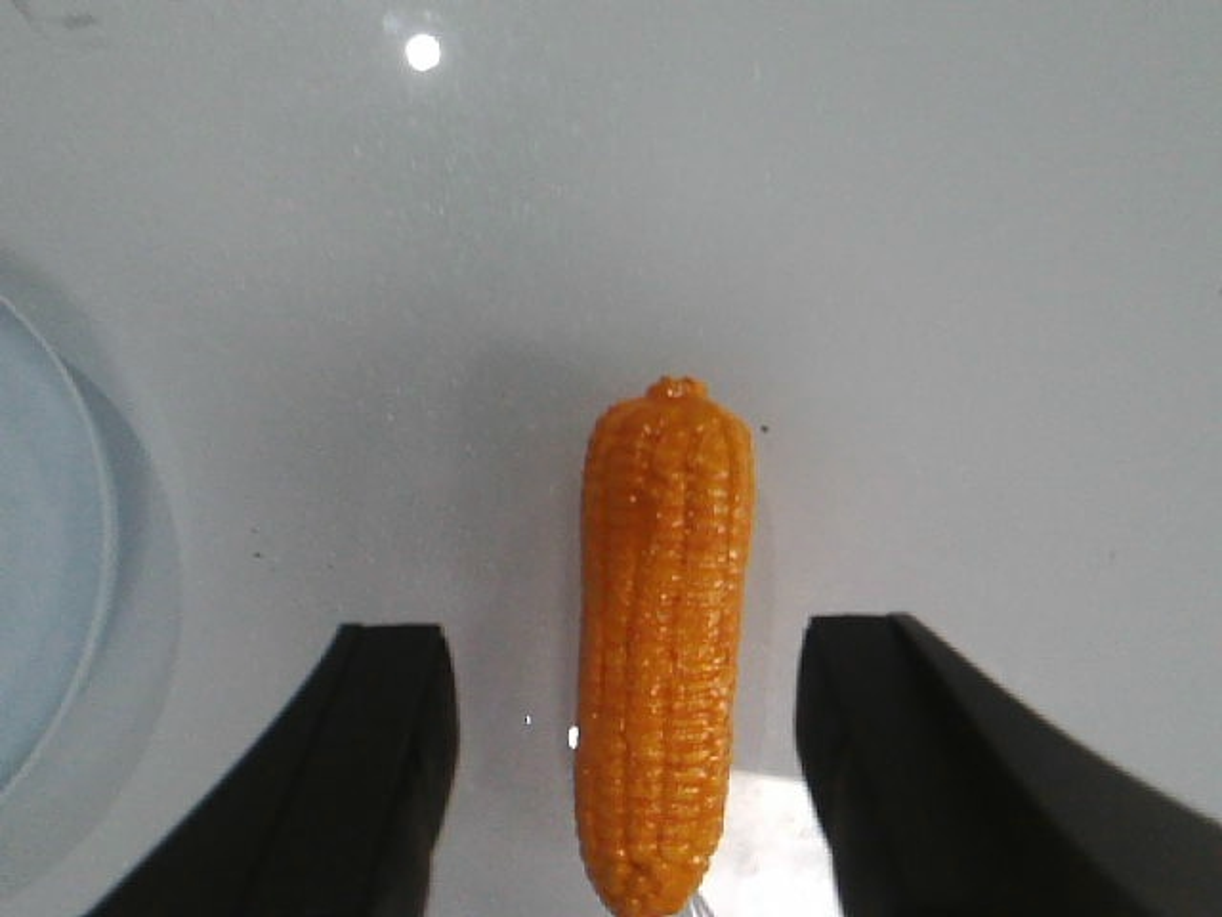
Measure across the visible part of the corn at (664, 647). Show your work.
Actual span ≈ 3.7 cm
Endpoints: (582, 645), (735, 649)
Apparent span = √((735 − 582)² + (649 − 645)²) = 153 px
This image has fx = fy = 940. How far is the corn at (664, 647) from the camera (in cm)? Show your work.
Depth = focal length × actual span / apparent span = 940 × 3.7 / 153 = 22.7 cm
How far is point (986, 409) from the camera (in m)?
0.266
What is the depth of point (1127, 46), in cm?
27.6
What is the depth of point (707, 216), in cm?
27.3
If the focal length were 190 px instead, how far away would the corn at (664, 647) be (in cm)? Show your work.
Depth = focal length × actual span / apparent span = 190 × 3.7 / 153 = 4.6 cm
